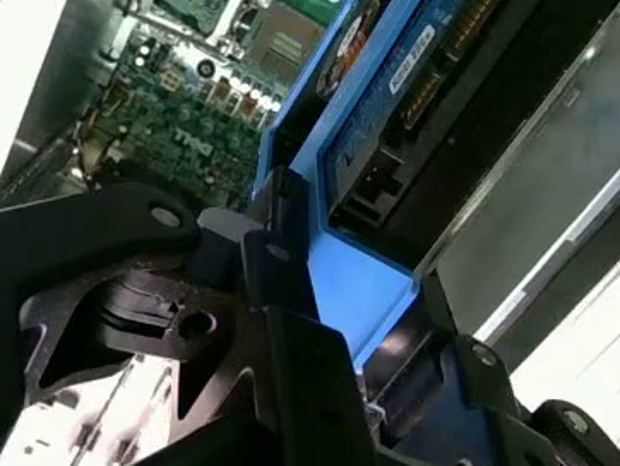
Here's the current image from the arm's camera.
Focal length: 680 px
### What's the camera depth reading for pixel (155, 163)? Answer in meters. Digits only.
0.455

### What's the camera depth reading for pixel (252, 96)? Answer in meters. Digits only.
0.430

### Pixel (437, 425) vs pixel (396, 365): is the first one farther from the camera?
No.

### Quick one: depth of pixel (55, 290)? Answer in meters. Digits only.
0.086

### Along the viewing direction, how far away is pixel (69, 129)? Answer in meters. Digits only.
0.419

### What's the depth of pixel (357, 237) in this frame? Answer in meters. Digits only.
0.147

